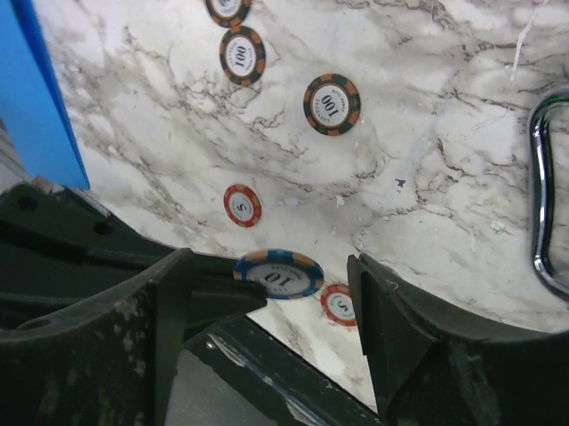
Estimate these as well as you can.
- How far away from the viewer does the point at <416, 347> sit?
- About 8.2 cm
- How far from the camera would you say the point at <423, 120> is?
- About 20.6 cm
- How far is the point at <448, 121> away from the point at <374, 351>?
- About 14.1 cm
- Report the point-to-point distance between the point at <245, 397> and the point at <312, 335>.
- About 17.0 cm
- Please estimate how far the point at <36, 333> lies from the point at <423, 120>.
- About 20.6 cm
- Range to the point at <374, 351>?
- About 12.6 cm
- How far is the point at <312, 335> from me, looking through this camera?
- About 32.7 cm
- What's the z-distance of the point at <36, 333> from the camera?
- About 6.8 cm
